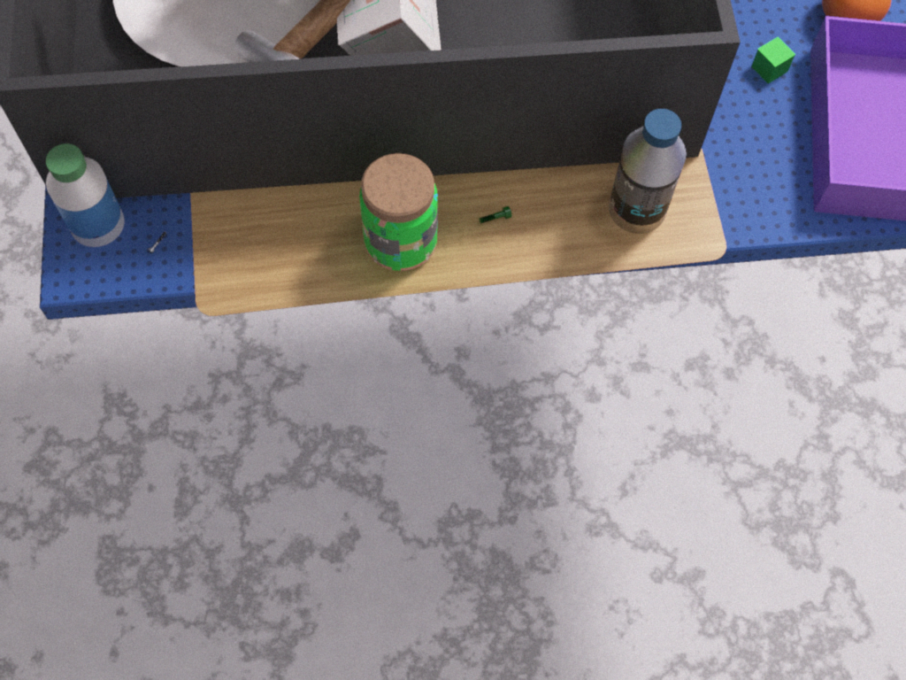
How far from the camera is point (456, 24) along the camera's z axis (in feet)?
3.88

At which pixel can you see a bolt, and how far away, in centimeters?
(497, 215), 108.9 centimeters

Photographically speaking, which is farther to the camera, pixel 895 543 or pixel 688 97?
pixel 895 543

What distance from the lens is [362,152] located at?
106.9 centimetres

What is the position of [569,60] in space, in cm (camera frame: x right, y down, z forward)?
(9.5, -22.8, 97.4)

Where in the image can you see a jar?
(399, 212)

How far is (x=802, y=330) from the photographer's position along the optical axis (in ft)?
6.77

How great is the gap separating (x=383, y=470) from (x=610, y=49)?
3.623 feet

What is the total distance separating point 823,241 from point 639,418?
92.5cm

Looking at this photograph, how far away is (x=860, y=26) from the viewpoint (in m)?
1.14

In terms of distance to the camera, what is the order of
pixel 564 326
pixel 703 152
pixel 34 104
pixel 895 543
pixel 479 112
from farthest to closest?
pixel 564 326
pixel 895 543
pixel 703 152
pixel 479 112
pixel 34 104

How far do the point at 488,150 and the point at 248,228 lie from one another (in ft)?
0.76

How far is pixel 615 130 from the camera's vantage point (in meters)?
1.07

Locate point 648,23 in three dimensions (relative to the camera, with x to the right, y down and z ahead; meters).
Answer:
(0.195, -0.315, 1.188)

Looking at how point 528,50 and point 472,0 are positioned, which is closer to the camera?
point 528,50

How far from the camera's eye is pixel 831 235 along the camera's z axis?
1096mm

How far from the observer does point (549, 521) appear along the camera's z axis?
1.92 meters

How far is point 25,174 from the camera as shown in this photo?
7.113ft

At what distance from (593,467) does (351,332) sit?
47.0 cm
